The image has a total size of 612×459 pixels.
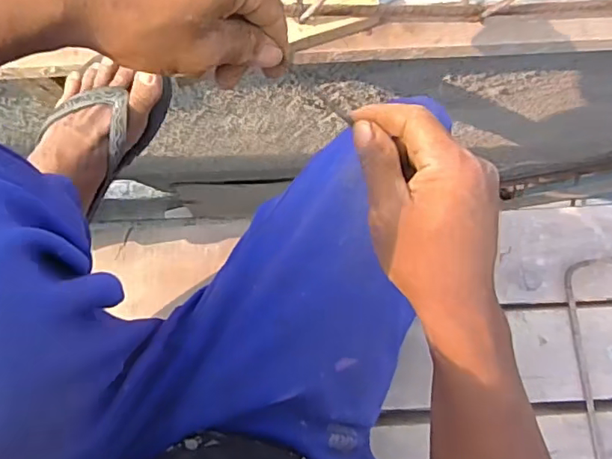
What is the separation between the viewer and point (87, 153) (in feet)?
1.725

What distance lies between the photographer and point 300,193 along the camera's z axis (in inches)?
21.20

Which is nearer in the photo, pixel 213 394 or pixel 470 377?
pixel 470 377

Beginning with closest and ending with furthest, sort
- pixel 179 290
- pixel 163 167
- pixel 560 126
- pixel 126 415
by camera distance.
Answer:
1. pixel 126 415
2. pixel 179 290
3. pixel 163 167
4. pixel 560 126

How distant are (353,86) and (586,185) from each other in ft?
5.862

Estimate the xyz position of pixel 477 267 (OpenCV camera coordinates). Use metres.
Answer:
(0.097, 0.022, 0.310)

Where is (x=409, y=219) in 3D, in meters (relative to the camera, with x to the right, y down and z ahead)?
(0.059, -0.006, 0.311)

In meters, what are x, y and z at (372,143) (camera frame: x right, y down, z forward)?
(0.041, -0.053, 0.336)

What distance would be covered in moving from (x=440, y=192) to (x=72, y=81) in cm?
42.2

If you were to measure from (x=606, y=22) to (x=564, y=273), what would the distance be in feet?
0.983

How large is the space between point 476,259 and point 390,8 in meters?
0.405

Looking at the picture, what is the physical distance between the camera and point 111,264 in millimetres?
602

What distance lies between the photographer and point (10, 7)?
0.690 feet

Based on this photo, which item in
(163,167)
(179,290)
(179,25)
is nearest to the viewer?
(179,25)

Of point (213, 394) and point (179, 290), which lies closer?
point (213, 394)

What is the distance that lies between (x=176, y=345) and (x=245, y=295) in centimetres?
7.4

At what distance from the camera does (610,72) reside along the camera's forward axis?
2.006m

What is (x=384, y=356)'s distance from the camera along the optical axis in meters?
0.515

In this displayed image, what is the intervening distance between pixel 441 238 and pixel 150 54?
181 millimetres

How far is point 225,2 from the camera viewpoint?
263 millimetres

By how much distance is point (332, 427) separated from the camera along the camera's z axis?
0.490 meters

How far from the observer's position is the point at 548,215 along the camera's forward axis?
642 millimetres

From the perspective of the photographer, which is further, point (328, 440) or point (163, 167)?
point (163, 167)
